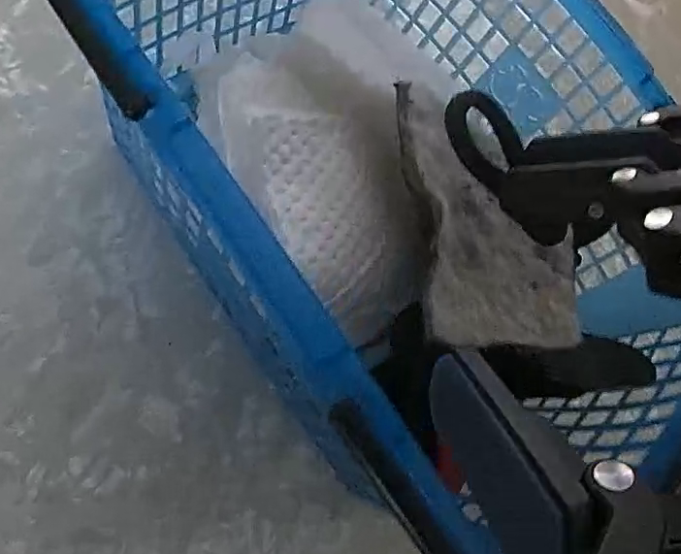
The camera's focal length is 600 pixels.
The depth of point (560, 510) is 3.1 inches.
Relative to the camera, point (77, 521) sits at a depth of 8.5 inches.
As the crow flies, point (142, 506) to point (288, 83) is 7.0 inches.
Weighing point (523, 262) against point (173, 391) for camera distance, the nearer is point (523, 262).
